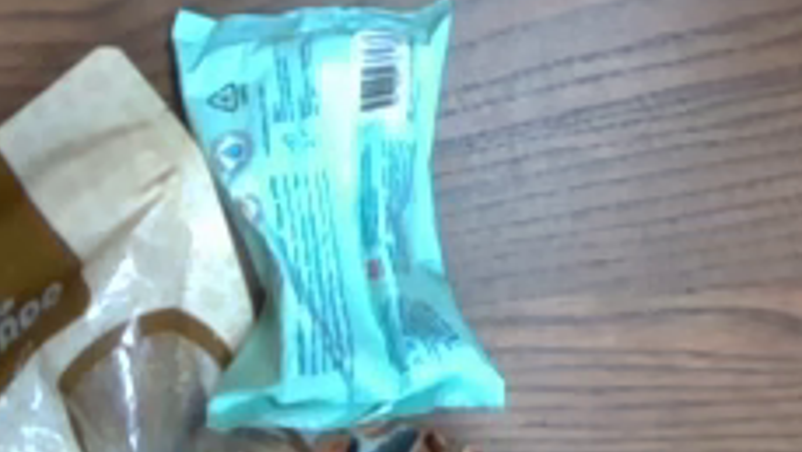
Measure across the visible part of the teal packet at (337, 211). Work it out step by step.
Real size ≈ 12.2 cm
Endpoints: (317, 9), (359, 420)
Size in the image = sqrt((359 - 317)^2 + (420 - 9)^2) = 413 px
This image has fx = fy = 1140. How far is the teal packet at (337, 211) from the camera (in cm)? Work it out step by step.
Depth = focal length * real size / size in the image = 1140 * 12.2 / 413 = 33.7 cm
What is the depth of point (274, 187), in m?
0.326
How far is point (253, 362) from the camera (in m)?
0.319
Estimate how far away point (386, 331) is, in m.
0.325
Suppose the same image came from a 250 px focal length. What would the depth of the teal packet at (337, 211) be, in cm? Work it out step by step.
Depth = focal length * real size / size in the image = 250 * 12.2 / 413 = 7.4 cm
